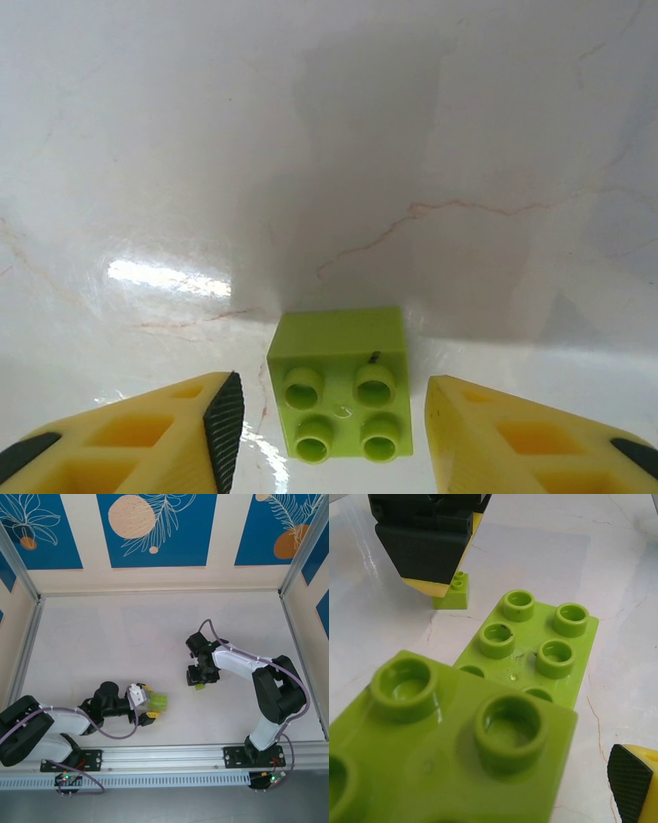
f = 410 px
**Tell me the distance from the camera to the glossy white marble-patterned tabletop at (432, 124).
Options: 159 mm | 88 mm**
88 mm

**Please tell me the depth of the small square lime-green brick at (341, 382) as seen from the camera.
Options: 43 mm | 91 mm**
91 mm

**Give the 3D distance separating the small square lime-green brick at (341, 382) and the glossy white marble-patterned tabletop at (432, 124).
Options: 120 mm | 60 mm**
60 mm

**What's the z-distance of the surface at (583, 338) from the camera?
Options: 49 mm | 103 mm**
103 mm

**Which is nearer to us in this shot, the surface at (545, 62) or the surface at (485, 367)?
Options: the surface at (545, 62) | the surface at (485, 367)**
the surface at (545, 62)

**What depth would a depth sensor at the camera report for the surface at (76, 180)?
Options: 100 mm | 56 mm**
100 mm

